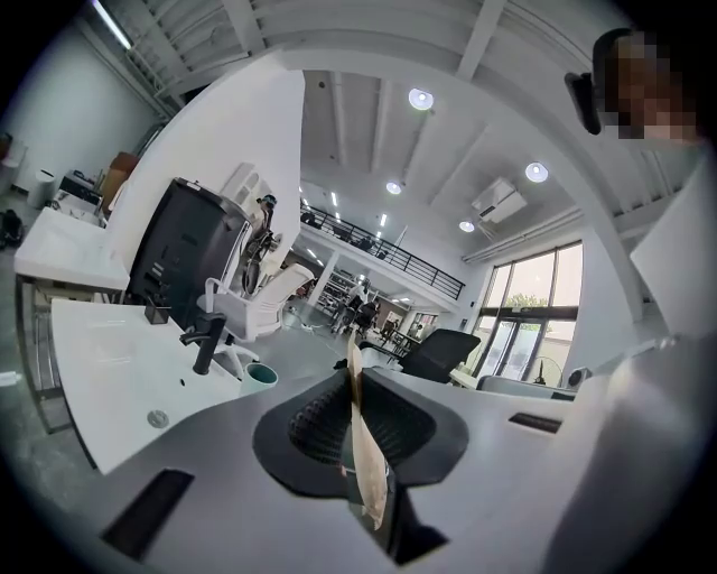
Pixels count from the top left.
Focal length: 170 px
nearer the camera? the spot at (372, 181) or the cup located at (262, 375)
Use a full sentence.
For the spot at (372, 181) versus the cup located at (262, 375), closer to the camera is the cup located at (262, 375).
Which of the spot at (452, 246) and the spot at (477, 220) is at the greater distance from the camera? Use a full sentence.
Of the spot at (452, 246) and the spot at (477, 220), the more distant from the viewpoint is the spot at (452, 246).
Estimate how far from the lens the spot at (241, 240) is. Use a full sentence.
Measured from the camera, the spot at (241, 240) is 1.16 meters away.
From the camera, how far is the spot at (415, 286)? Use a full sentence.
The distance from the camera to the spot at (415, 286) is 6.01 meters.
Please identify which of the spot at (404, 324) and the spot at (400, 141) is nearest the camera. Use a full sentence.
Between the spot at (404, 324) and the spot at (400, 141), the one closer to the camera is the spot at (400, 141).
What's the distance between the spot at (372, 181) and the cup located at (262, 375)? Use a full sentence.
The spot at (372, 181) and the cup located at (262, 375) sit about 6.90 meters from each other.
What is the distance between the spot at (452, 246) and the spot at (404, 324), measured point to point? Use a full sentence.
The straight-line distance between the spot at (452, 246) and the spot at (404, 324) is 3.79 meters.
